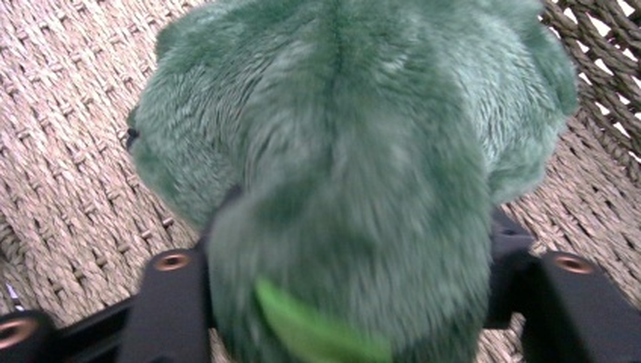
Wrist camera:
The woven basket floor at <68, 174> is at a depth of fifteen centimetres.
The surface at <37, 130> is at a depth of sixteen centimetres.
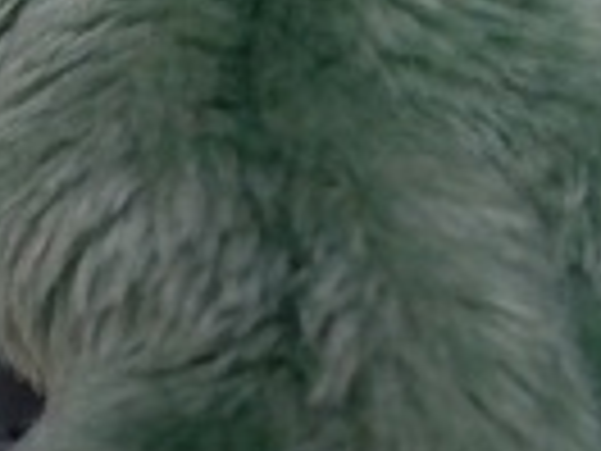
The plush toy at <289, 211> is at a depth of seven centimetres.
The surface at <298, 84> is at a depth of seven centimetres.
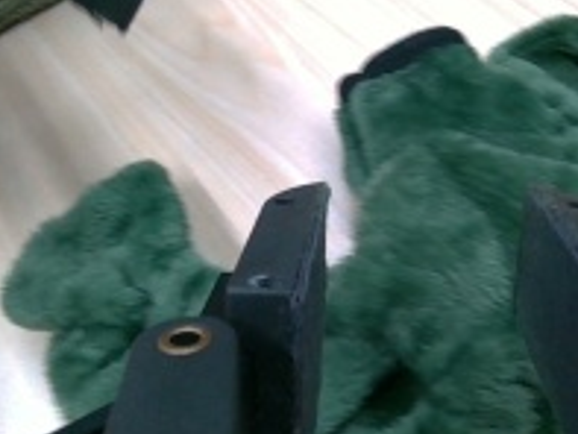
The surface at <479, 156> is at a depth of seventeen centimetres.
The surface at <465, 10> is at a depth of twenty-seven centimetres.
